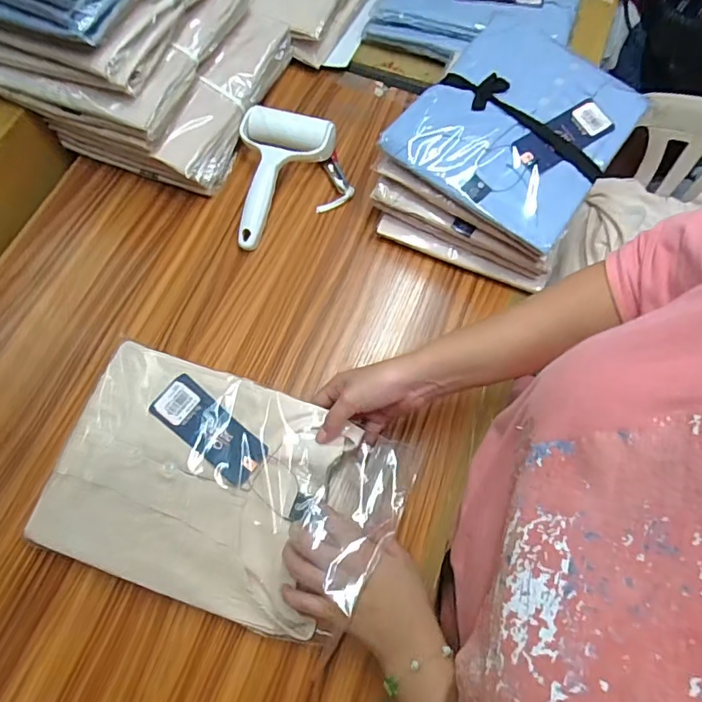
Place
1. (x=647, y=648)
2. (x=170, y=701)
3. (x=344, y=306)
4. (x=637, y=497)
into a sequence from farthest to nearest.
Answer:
(x=344, y=306), (x=170, y=701), (x=637, y=497), (x=647, y=648)

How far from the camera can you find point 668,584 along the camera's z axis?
186mm

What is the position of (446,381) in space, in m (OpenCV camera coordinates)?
(0.084, 0.027, 0.427)

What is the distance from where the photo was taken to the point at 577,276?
1.322ft

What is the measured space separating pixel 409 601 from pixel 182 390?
0.933 ft

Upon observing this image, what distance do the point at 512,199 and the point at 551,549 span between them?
0.377 metres

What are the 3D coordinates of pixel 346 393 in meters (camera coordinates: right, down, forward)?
(-0.004, 0.039, 0.443)

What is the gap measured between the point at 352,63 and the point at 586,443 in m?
0.647

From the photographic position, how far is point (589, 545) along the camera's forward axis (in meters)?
0.219

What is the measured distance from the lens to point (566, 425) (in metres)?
0.251

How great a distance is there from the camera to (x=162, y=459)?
46.0 cm

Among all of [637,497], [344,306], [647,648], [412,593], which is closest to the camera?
[647,648]

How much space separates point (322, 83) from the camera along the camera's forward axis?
688mm

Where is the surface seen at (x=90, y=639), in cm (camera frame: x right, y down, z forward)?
(-24.8, 27.5, 46.3)

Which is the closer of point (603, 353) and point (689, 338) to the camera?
point (689, 338)

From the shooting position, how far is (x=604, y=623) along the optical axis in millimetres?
192

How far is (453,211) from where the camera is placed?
0.537m

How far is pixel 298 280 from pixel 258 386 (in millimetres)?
158

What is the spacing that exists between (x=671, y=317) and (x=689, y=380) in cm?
4.1

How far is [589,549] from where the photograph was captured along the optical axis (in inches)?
8.57

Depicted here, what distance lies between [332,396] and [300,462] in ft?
0.231

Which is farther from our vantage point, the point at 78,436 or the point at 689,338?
the point at 78,436

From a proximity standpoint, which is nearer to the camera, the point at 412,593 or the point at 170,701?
the point at 412,593
